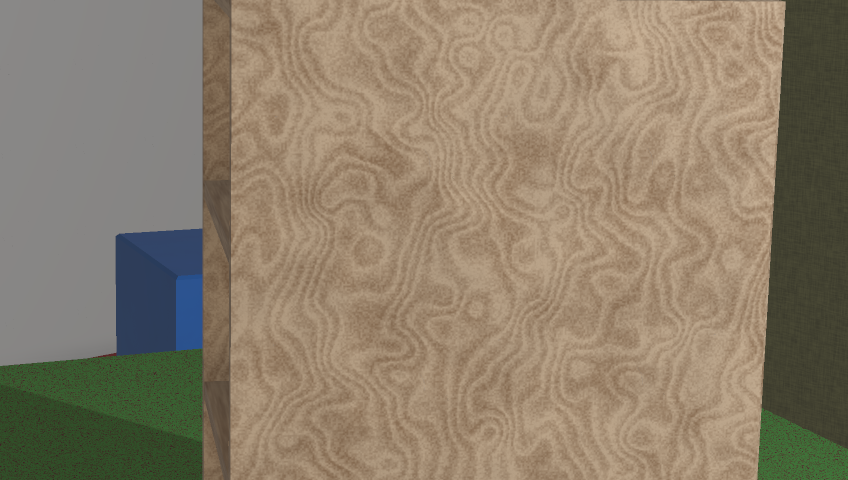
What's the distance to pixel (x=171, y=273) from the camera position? Roughly 220.2 centimetres.
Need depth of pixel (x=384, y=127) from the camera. Roughly 107.8 centimetres.
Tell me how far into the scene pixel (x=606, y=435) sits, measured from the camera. Roughly 113.9 centimetres.
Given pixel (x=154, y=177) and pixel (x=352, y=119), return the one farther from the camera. Pixel (x=154, y=177).
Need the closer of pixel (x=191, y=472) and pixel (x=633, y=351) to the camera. Pixel (x=633, y=351).
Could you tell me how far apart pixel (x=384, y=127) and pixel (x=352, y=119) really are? Roughly 1.9 centimetres.
